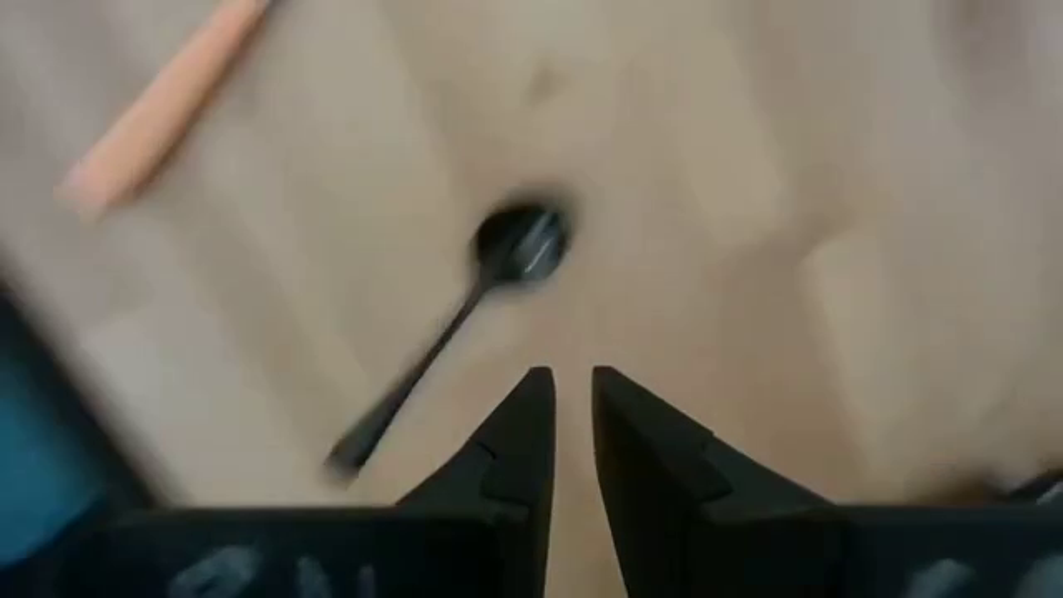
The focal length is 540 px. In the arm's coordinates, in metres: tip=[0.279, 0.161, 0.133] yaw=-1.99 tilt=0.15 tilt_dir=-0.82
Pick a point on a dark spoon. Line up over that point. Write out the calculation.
Dark spoon: at (444, 339)
Where the gripper would land: (539, 272)
Gap right in the picture ≈ -0.045 m
Gap up in the picture ≈ -0.032 m
Picture right, in the arm's axes = (cos(yaw), sin(yaw)) = (cos(-1.99), sin(-1.99)) = (-0.407, -0.913)
Picture up, in the arm's axes = (-sin(yaw), cos(yaw)) = (0.913, -0.407)
Move = gap right × picture right + gap up × picture up = -0.045 × (-0.407, -0.913) + (-0.032) × (0.913, -0.407) = (-0.011, 0.054) m
Target = tip + move = (0.279, 0.161) + (-0.011, 0.054) = (0.268, 0.215) m
Length of the move = √((-0.011)² + 0.054²) = 0.055 m
Already lined up (within 0.02 m)? 0.055 ≥ 0.02, so no
